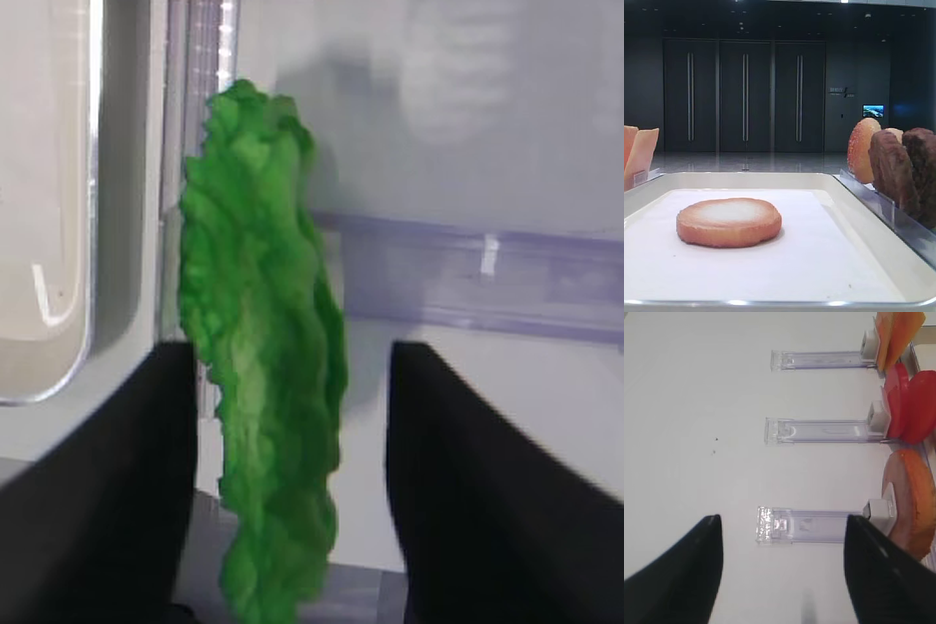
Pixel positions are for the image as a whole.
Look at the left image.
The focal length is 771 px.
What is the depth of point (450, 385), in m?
0.10
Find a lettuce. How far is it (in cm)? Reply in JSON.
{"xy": [265, 402], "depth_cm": 16.7}
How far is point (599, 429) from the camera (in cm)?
25.9
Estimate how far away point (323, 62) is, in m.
0.23
